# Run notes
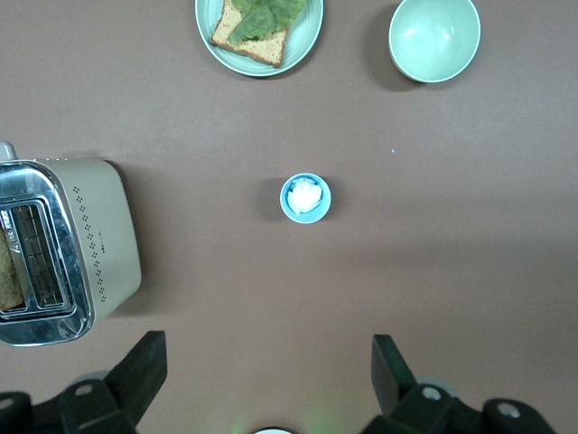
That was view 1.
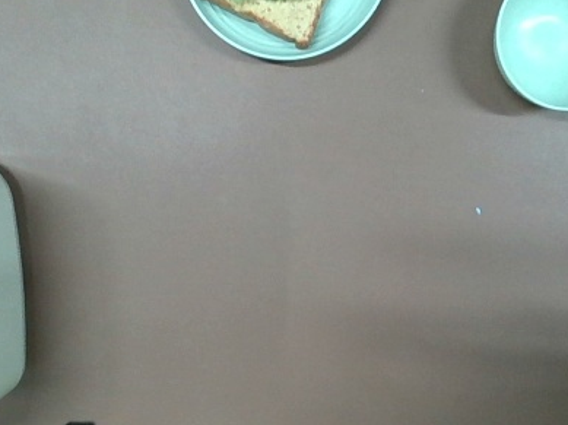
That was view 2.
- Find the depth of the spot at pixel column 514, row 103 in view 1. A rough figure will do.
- ~580 mm.
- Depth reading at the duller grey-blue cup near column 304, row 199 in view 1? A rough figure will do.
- ~574 mm.
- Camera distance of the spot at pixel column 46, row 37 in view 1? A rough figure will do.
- ~568 mm.
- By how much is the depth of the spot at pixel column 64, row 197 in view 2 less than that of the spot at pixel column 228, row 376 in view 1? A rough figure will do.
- 95 mm.
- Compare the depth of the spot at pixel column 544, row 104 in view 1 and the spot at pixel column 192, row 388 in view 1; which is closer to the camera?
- The spot at pixel column 544, row 104 in view 1.
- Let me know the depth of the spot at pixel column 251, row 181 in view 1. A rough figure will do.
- ~609 mm.
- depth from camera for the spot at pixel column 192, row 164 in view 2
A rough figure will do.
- ~574 mm.
